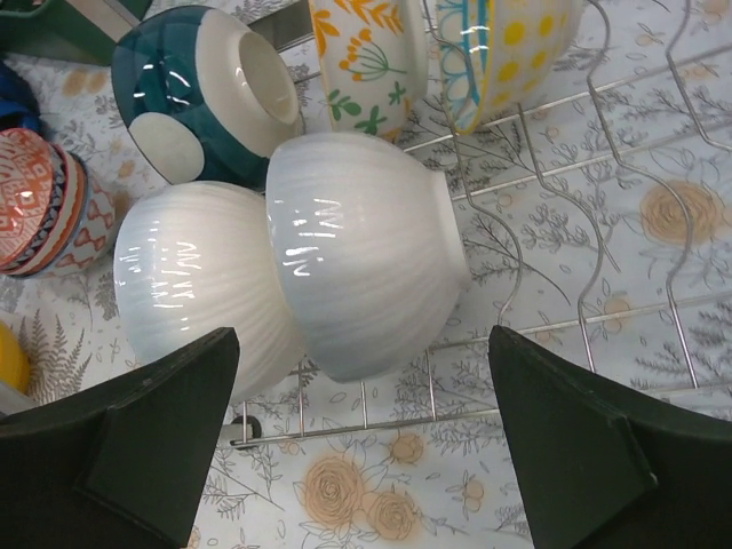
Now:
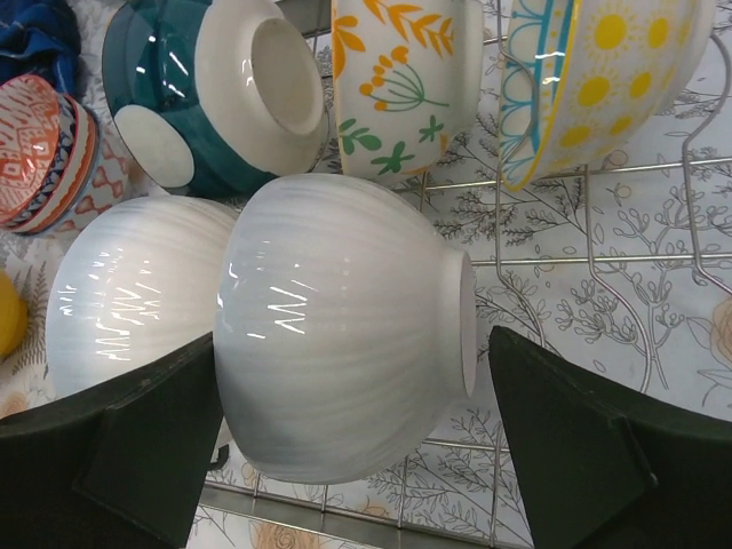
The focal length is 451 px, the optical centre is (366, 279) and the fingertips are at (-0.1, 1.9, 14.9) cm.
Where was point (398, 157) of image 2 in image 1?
[375, 120]
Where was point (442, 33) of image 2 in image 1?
[393, 16]
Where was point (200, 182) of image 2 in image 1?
[210, 172]
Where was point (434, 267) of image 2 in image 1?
[429, 192]
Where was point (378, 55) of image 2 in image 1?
[349, 37]
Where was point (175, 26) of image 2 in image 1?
[171, 49]
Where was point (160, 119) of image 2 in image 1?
[172, 120]
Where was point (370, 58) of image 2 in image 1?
[343, 40]
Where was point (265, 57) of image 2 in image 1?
[250, 63]
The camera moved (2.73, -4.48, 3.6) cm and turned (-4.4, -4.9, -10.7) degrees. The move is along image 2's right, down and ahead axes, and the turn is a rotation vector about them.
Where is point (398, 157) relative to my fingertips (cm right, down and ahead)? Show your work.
Match in image 1: (375, 120)
Lens distortion: small
Corrected for the turn = (375, 120) rotated by (4.4, 4.9, 10.7) degrees = (448, 87)
Parallax in y = 87 − 157 = -70 px
Pixels from centre = 87 − 279 = -192 px
Depth = (focal length × move down − pixels from centre × move ahead) ÷ parallax = (451 × (-4.48) − (-192) × 3.6) ÷ (-70) = (-2020.48 − (-691.2)) ÷ (-70) = -1329.28 ÷ (-70) = 19.0 cm
Right of the camera = (x − centre x) × depth ÷ focal length = (398 − 366) × 19.0 ÷ 451 = 1.3 cm
Down from the camera = (y − centre y) × depth ÷ focal length = (157 − 279) × 19.0 ÷ 451 = -5.1 cm
From the fingertips = (right, down, depth) − fingertips = (1.3, -5.1, 19.0) − (-0.1, 1.9, 14.9) = (1.4, -7.0, 4.1) cm
Between the fingers? no
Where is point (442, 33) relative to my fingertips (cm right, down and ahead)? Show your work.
Match in image 1: (393, 16)
Lens distortion: small
Corrected for the turn = (393, 16) rotated by (4.4, 4.9, 10.7) degrees = (489, -23)
Parallax in y = -23 − 33 = -56 px
Pixels from centre = -23 − 279 = -302 px
Depth = (focal length × move down − pixels from centre × move ahead) ÷ parallax = (451 × (-4.48) − (-302) × 3.6) ÷ (-56) = (-2020.48 − (-1087.2)) ÷ (-56) = -933.28 ÷ (-56) = 16.7 cm
Right of the camera = (x − centre x) × depth ÷ focal length = (442 − 366) × 16.7 ÷ 451 = 2.8 cm
Down from the camera = (y − centre y) × depth ÷ focal length = (33 − 279) × 16.7 ÷ 451 = -9.1 cm
From the fingertips = (right, down, depth) − fingertips = (2.8, -9.1, 16.7) − (-0.1, 1.9, 14.9) = (2.9, -11.0, 1.8) cm
Between the fingers? no
